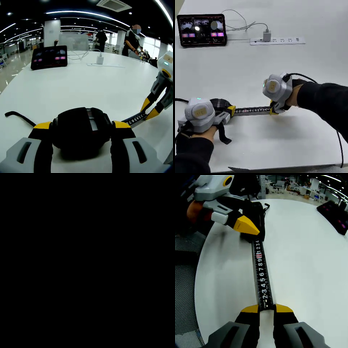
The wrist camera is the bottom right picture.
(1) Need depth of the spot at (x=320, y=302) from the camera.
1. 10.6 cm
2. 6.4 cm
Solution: 1.
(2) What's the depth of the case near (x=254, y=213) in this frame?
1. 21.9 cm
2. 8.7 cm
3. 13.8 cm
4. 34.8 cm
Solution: 3.
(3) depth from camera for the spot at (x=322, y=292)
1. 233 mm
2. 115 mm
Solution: 2.
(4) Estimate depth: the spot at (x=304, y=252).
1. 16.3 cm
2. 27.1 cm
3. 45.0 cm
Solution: 1.
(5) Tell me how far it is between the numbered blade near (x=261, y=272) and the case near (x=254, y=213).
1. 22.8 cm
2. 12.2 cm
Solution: 2.
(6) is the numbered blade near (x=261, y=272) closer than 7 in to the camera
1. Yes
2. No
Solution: 1.
